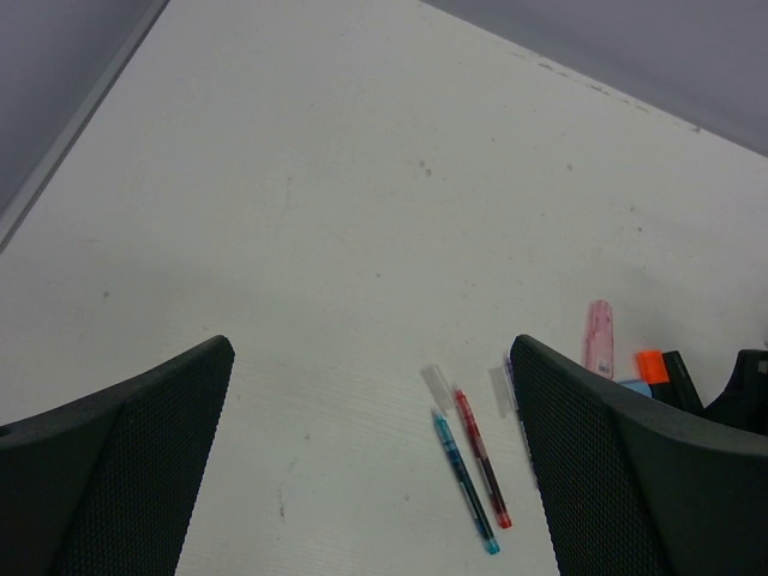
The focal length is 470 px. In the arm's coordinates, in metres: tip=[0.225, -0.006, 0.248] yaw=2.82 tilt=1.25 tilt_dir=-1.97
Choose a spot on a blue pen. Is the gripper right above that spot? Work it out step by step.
Blue pen: pixel (467, 483)
Spot straight below the gripper: (299, 440)
Offset right in the picture ~ 0.137 m
Offset up in the picture ~ -0.030 m
Picture right, in the arm's axes = (cos(yaw), sin(yaw)) = (cos(2.82), sin(2.82)) = (-0.949, 0.316)
Picture up, in the arm's axes = (-sin(yaw), cos(yaw)) = (-0.316, -0.949)
Move = offset right * picture right + offset up * picture up = 0.137 * (-0.949, 0.316) + (-0.030) * (-0.316, -0.949) = (-0.121, 0.072) m
Goal = tip + move = (0.225, -0.006) + (-0.121, 0.072) = (0.104, 0.066) m
Distance to move = sqrt((-0.121)**2 + 0.072**2) = 0.141 m
Lined up (within 0.02 m)? 0.141 >= 0.02, so no
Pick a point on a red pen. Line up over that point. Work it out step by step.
Red pen: pixel (483, 457)
Spot straight below the gripper: (299, 440)
Offset right in the picture ~ 0.151 m
Offset up in the picture ~ -0.011 m
Picture right, in the arm's axes = (cos(yaw), sin(yaw)) = (cos(2.82), sin(2.82)) = (-0.949, 0.316)
Picture up, in the arm's axes = (-sin(yaw), cos(yaw)) = (-0.316, -0.949)
Move = offset right * picture right + offset up * picture up = 0.151 * (-0.949, 0.316) + (-0.011) * (-0.316, -0.949) = (-0.140, 0.058) m
Goal = tip + move = (0.225, -0.006) + (-0.140, 0.058) = (0.085, 0.052) m
Distance to move = sqrt((-0.140)**2 + 0.058**2) = 0.152 m
Already lined up (within 0.02 m)? 0.152 >= 0.02, so no
